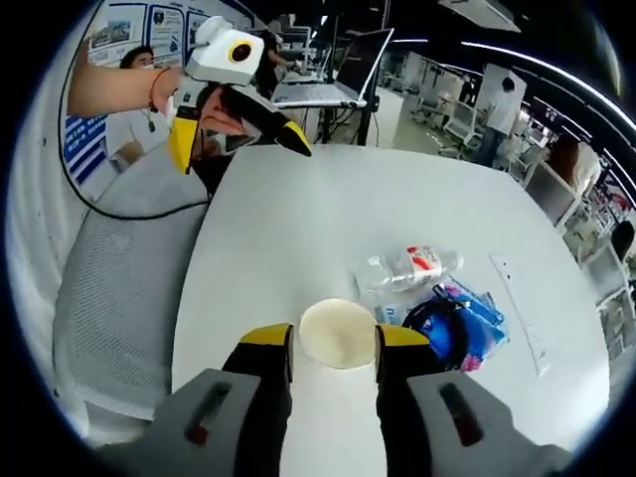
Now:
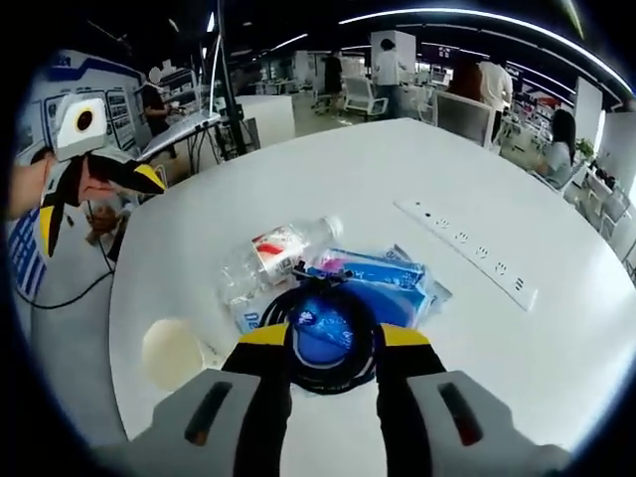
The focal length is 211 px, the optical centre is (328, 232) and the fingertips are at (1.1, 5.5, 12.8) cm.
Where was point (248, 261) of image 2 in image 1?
[400, 265]
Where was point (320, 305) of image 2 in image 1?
[438, 318]
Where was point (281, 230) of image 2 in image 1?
[430, 251]
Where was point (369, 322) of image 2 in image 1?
[464, 341]
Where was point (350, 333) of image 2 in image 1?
[448, 345]
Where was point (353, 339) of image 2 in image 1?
[449, 350]
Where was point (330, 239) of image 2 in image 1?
[451, 270]
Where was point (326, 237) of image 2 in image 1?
[451, 267]
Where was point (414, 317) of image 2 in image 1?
[491, 349]
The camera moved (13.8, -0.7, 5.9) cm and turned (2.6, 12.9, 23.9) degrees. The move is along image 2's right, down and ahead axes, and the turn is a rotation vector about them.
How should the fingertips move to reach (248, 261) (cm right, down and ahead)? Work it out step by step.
Same point in image 1: (400, 265)
Lens distortion: too large to triangulate
Depth by eye ≈ 21.7 cm
Right of the camera ≈ -8.7 cm
Down from the camera ≈ 3.3 cm
From the fingertips = (right, down, depth) − fingertips = (-8.7, 3.3, 21.7) − (1.1, 5.5, 12.8) = (-9.8, -2.2, 8.9) cm
Would closing now pinch that exact spot? no
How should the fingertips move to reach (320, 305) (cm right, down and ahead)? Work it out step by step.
Same point in image 1: (438, 318)
Lens distortion: too large to triangulate
Depth by eye ≈ 19.7 cm
Right of the camera ≈ -0.8 cm
Down from the camera ≈ 7.2 cm
From the fingertips = (right, down, depth) − fingertips = (-0.8, 7.2, 19.7) − (1.1, 5.5, 12.8) = (-1.9, 1.7, 6.9) cm
Would closing now pinch that exact spot? no
